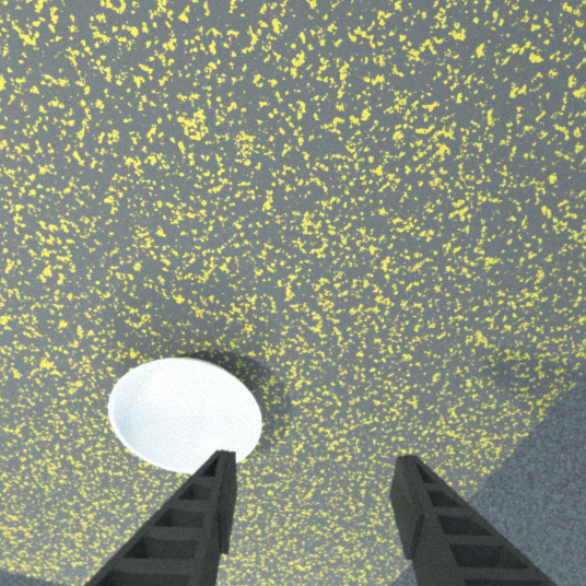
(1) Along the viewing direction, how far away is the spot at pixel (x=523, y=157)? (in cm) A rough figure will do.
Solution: 21 centimetres.
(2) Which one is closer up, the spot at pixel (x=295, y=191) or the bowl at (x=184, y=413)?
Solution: The spot at pixel (x=295, y=191).
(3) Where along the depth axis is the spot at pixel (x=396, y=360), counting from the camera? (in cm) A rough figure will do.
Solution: 27 centimetres.
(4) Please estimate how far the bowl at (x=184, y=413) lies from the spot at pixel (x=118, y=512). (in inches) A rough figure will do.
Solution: 6 inches.
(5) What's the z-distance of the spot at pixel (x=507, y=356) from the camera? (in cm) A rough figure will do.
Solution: 27 centimetres.
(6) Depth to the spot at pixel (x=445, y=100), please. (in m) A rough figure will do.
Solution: 0.20 metres.
